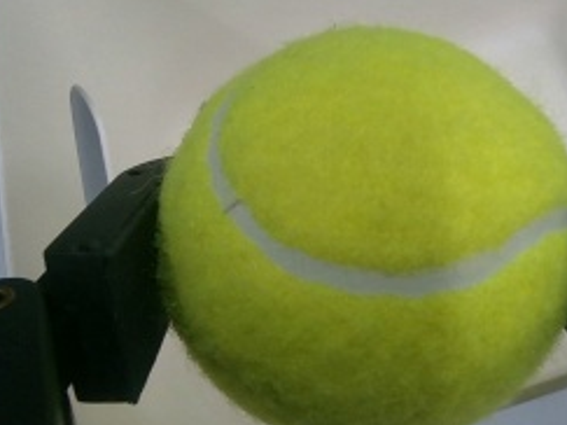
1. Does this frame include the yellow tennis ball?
Yes.
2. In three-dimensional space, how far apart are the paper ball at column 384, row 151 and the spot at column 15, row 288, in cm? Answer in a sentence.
I can't spot any paper ball.
